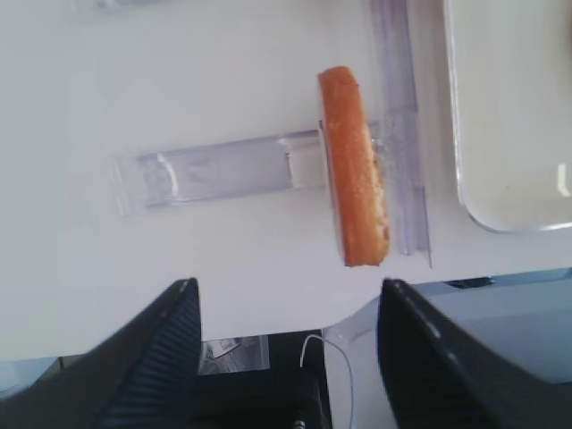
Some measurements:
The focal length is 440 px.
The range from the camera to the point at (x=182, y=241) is 11 inches.
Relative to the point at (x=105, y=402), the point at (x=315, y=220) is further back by 8 inches.
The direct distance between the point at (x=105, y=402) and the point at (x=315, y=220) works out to 8 inches.
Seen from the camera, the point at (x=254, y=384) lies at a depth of 12 inches.
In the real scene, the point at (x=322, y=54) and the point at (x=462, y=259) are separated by 6 inches, point to point.
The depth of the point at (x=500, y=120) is 10 inches.
